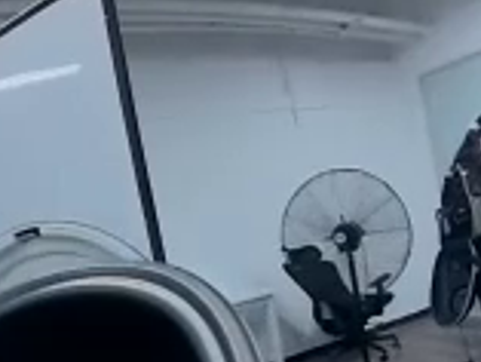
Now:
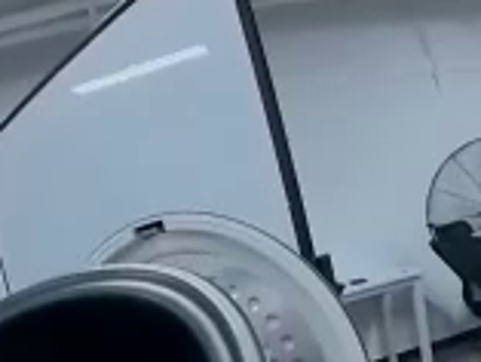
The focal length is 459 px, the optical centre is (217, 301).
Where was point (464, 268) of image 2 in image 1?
[314, 288]
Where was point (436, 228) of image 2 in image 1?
[289, 251]
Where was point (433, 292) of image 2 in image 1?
[285, 311]
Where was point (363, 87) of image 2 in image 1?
[225, 117]
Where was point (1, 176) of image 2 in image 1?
out of view
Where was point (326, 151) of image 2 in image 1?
[187, 176]
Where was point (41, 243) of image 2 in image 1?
out of view
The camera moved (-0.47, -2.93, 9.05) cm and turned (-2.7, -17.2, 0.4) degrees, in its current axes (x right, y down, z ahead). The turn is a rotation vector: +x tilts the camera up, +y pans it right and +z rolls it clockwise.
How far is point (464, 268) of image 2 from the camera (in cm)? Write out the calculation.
Same point in image 1: (314, 288)
Lens distortion: too large to triangulate
Depth by eye ≈ 284.5 cm
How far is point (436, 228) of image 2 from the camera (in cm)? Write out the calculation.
Same point in image 1: (289, 251)
Lens distortion: too large to triangulate
Depth by eye ≈ 283.9 cm
